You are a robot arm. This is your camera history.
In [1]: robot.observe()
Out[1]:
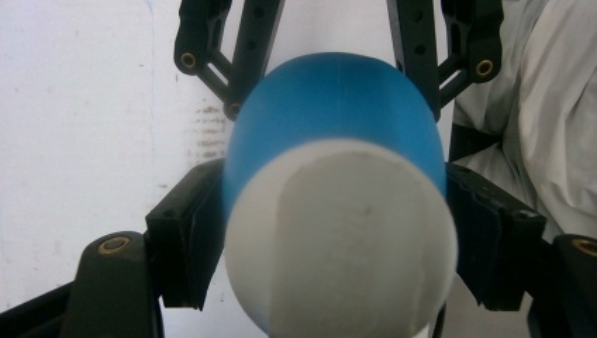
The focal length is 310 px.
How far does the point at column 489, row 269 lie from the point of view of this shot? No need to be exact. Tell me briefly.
Somewhere near 3 inches.
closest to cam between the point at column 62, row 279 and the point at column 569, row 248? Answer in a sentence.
The point at column 569, row 248 is closer to the camera.
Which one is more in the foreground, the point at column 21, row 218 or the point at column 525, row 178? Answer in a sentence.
The point at column 21, row 218 is in front.
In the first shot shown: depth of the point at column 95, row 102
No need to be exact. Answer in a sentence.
It's 12 inches away.
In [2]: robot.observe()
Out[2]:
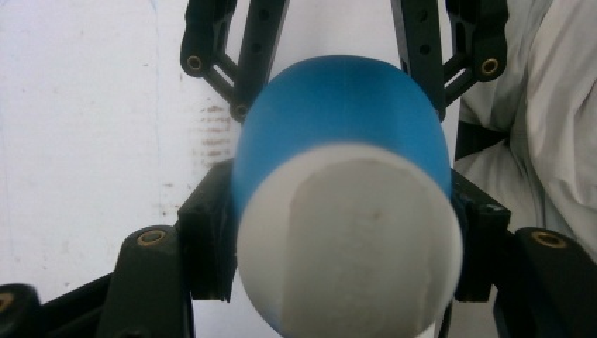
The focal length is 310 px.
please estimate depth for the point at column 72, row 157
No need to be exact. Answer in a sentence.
It's about 13 inches away.
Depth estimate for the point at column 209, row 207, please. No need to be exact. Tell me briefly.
About 3 inches.
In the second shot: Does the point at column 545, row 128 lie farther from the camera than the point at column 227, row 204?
Yep.
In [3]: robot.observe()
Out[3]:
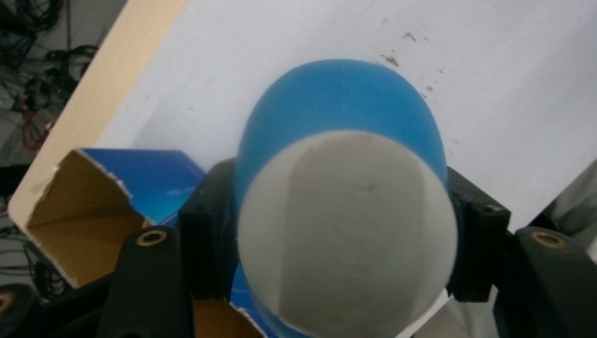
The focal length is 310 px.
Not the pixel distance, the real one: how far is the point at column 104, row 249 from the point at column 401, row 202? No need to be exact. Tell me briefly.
Looks like 14 inches.
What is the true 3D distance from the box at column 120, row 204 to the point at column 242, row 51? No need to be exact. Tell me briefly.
Estimated: 10 inches.
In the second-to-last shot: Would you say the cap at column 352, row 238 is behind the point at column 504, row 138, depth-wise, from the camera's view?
Nope.
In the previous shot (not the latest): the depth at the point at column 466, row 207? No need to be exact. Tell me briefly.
Approximately 3 inches.
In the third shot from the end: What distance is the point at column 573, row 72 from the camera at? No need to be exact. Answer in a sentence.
The depth is 14 inches.
